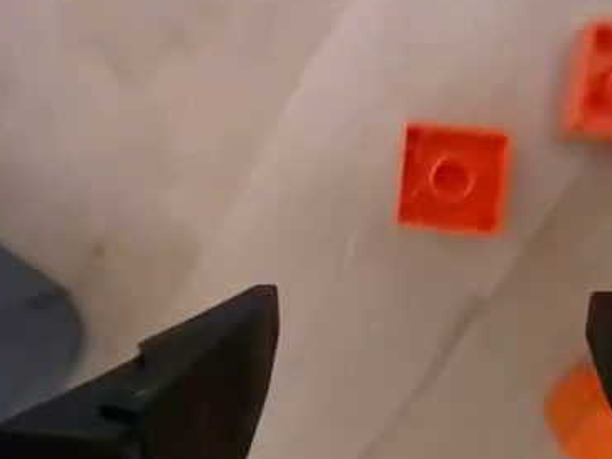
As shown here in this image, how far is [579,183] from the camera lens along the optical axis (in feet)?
0.545

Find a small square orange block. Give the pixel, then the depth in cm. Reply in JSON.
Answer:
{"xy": [453, 175], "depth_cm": 15.5}

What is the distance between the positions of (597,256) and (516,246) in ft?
0.090

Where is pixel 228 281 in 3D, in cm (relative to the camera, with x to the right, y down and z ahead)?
(-2.7, 1.9, 19.9)

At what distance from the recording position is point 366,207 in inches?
7.23

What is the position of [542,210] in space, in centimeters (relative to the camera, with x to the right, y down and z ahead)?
(7.9, -0.6, 17.0)

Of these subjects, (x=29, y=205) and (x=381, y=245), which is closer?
(x=381, y=245)

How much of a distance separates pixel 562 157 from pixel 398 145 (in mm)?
54

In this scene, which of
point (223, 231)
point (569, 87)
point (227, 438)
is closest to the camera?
point (227, 438)

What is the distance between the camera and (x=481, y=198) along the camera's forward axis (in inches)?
6.04

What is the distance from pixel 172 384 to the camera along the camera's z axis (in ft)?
0.235

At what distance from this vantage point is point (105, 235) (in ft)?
0.678

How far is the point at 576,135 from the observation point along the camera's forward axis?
164mm

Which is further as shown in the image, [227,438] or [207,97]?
[207,97]

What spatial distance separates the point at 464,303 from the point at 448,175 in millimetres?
51

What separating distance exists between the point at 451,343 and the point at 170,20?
0.478 ft

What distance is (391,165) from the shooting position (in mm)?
179

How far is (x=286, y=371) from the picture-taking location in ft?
0.658
